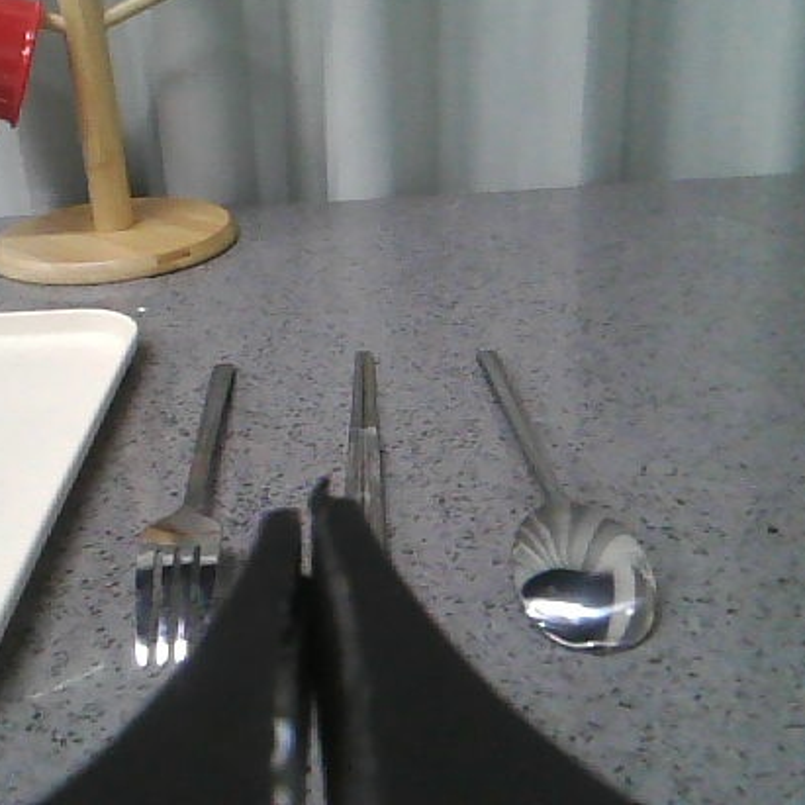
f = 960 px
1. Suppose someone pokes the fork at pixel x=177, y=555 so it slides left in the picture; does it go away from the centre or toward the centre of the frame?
away from the centre
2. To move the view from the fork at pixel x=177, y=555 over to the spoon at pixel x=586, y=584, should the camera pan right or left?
right
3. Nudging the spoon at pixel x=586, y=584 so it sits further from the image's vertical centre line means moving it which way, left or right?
right
